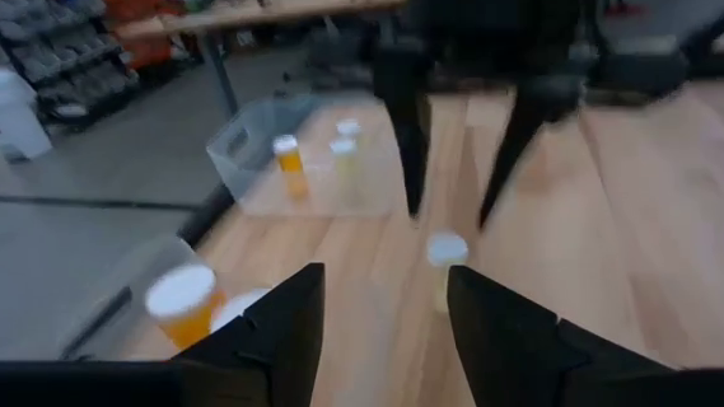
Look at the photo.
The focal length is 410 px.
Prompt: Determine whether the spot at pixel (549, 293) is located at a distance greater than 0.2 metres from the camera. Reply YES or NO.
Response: YES

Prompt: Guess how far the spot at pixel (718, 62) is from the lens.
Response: 0.55 metres

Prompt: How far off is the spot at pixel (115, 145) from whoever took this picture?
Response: 3.23 metres

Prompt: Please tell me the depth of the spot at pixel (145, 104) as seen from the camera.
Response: 3.98 metres

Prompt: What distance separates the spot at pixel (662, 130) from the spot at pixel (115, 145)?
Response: 3.61 metres

